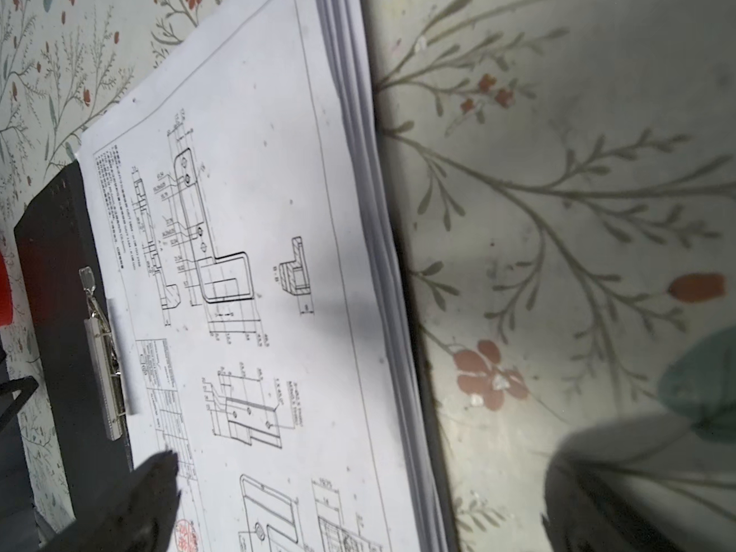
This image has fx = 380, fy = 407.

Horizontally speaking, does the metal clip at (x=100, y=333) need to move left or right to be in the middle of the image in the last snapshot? Right
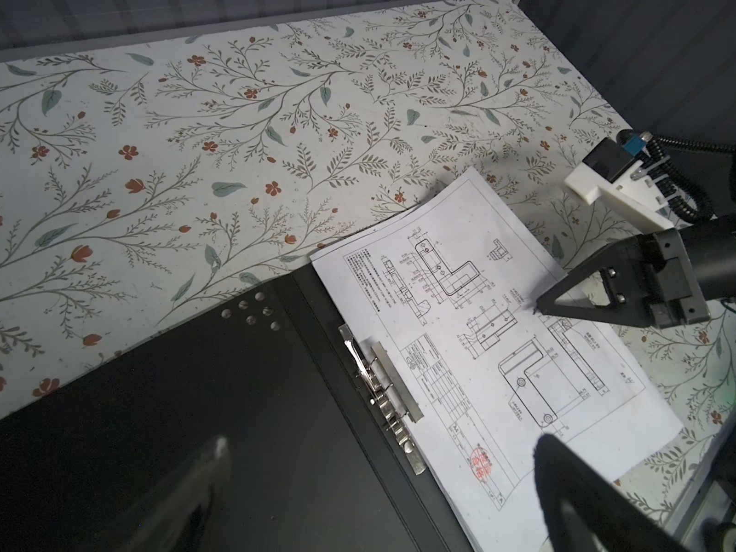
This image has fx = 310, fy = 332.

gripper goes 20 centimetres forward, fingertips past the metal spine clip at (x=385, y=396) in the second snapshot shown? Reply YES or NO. YES
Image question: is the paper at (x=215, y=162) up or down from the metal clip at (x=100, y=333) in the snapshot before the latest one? Up
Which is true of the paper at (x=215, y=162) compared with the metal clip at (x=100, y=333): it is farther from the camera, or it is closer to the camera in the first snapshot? Closer
